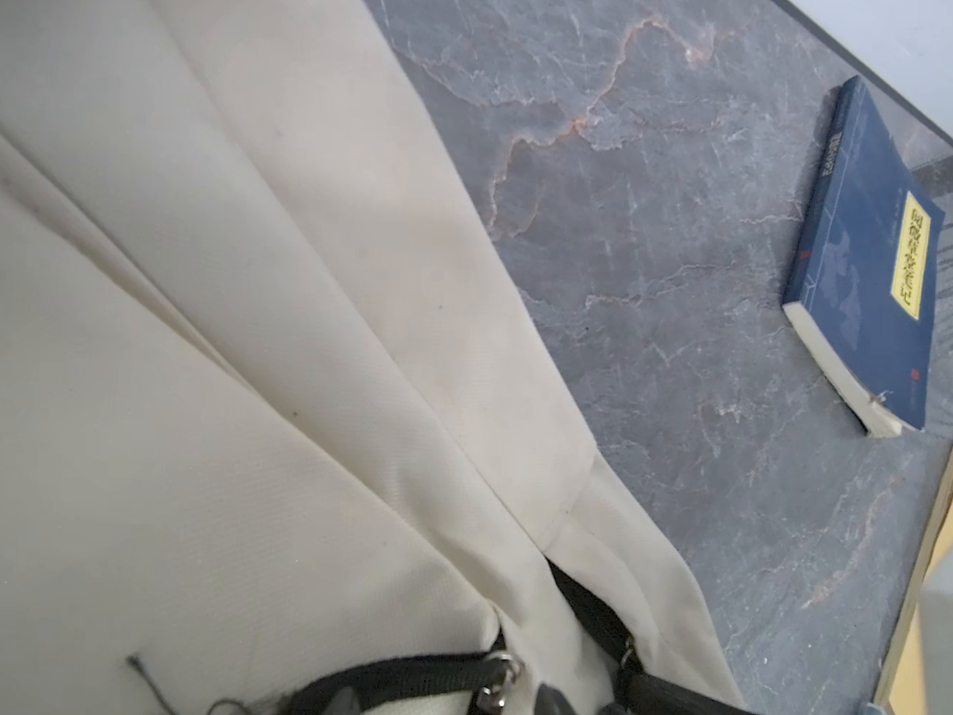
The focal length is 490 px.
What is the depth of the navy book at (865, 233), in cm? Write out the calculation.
Actual span ≈ 19.7 cm
Edge pixels: (849, 405), (877, 109)
Span in pixels = √((877 - 849)² + (405 - 109)²) = 297 px
Distance = focal length × actual span / span in pixels = 490 × 19.7 / 297 = 32.5 cm
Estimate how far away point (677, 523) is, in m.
0.214
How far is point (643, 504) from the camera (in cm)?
20.3
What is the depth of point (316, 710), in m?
0.089
